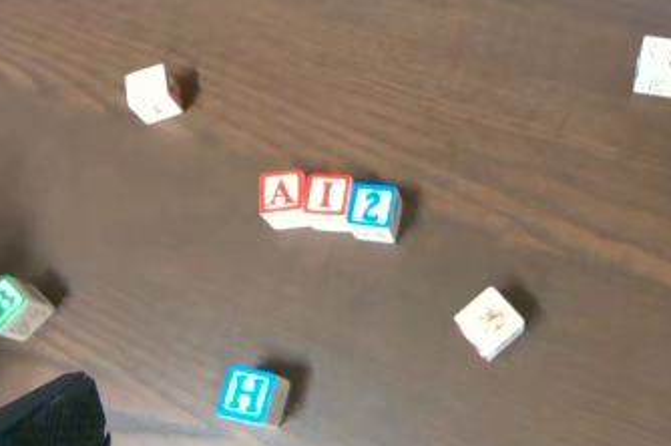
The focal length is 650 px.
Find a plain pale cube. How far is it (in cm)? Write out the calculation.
Position in the image: (151, 87)
Endpoints: (144, 68), (162, 120)
Size in the image = √((162 - 144)² + (120 - 68)²) = 55 px
Actual size ≈ 4.1 cm
Depth = focal length × actual size / size in the image = 650 × 4.1 / 55 = 48.5 cm
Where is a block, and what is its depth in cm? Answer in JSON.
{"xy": [13, 308], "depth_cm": 43.2}
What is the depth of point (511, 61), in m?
0.49
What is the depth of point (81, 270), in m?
0.47
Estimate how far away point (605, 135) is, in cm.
45.9
